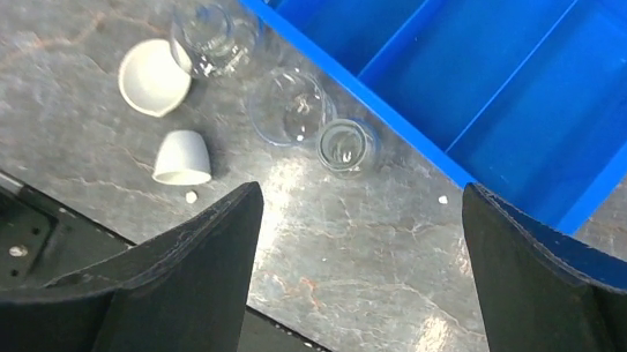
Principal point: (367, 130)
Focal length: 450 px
### Relative to the camera, what is the 3D location of the white cup? Give three values in cm along the axes x right, y up, z forward.
[-14.6, -2.2, 35.8]

